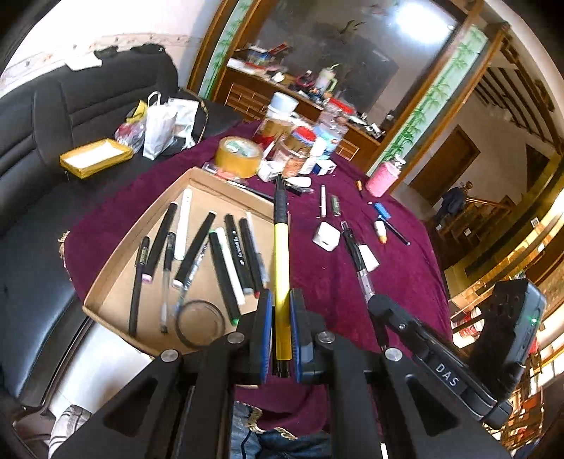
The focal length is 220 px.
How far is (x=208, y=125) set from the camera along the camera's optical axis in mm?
1109

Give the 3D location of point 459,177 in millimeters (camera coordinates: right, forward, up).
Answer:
(4292, 3739, 1452)

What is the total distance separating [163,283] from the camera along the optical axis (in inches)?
9.52

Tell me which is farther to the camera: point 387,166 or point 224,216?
point 387,166

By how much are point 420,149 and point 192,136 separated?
1476mm

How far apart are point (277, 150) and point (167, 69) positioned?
121.2 centimetres

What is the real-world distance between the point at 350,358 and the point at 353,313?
1.090 ft

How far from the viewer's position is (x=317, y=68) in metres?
1.17

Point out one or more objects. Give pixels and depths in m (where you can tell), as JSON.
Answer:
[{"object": "black sofa", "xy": [46, 116]}, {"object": "yellow pen", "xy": [281, 254], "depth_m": 0.126}]

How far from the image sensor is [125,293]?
0.21 meters

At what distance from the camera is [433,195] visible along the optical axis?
4.27m

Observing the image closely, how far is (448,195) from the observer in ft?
8.60

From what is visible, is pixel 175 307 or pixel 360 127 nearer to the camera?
pixel 175 307

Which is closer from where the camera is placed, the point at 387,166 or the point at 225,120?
the point at 387,166

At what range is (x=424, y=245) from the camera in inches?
28.89

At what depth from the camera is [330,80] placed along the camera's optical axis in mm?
1195

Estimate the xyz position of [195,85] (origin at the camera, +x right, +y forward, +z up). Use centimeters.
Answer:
(-68.7, 133.3, 122.4)

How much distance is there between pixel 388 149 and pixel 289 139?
1.24 meters
